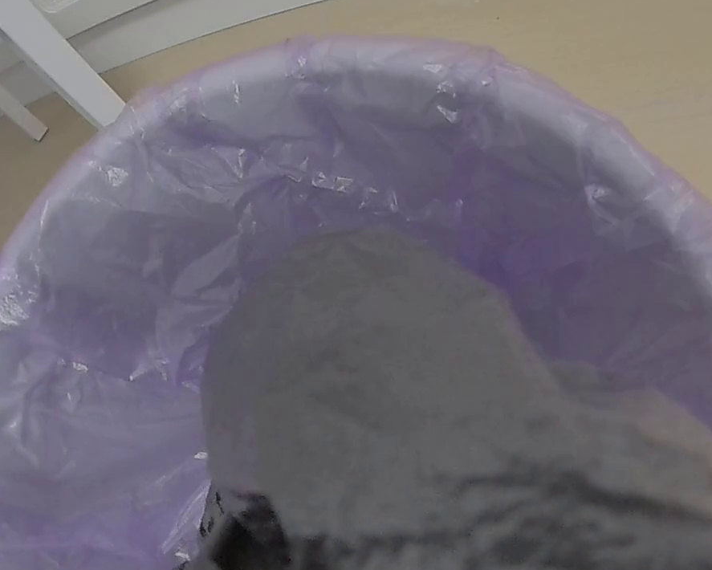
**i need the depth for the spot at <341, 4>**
The camera is 0.452 m from the spot at <341, 4>.

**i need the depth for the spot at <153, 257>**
The camera is 0.143 m from the spot at <153, 257>.

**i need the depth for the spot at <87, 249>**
The camera is 0.130 m from the spot at <87, 249>.

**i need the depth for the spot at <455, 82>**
The camera is 0.097 m from the spot at <455, 82>.

